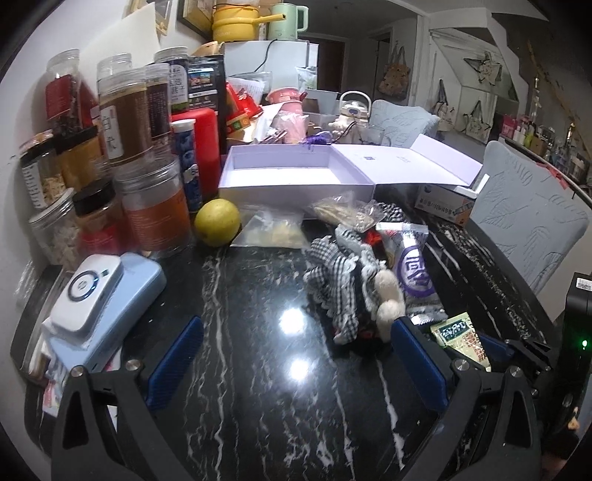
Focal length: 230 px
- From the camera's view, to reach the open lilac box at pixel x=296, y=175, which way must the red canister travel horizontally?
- right
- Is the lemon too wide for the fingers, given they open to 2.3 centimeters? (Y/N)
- Y
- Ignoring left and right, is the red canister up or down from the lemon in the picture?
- up
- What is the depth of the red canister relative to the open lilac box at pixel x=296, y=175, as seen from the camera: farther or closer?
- closer
